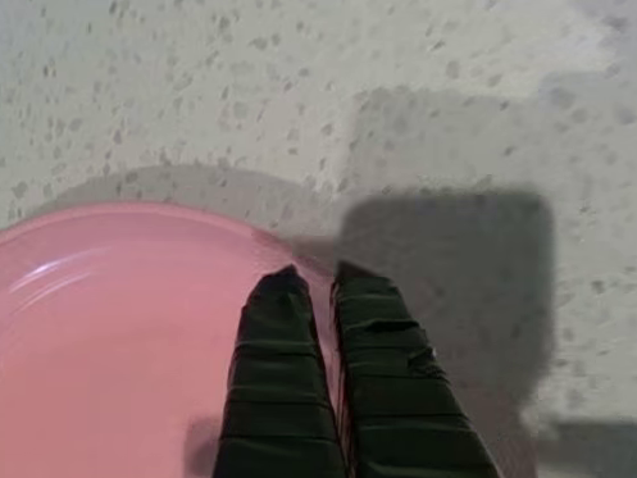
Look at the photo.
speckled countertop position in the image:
(201, 21)
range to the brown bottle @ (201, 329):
Not in the image.
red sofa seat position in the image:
No red sofa seat in view.
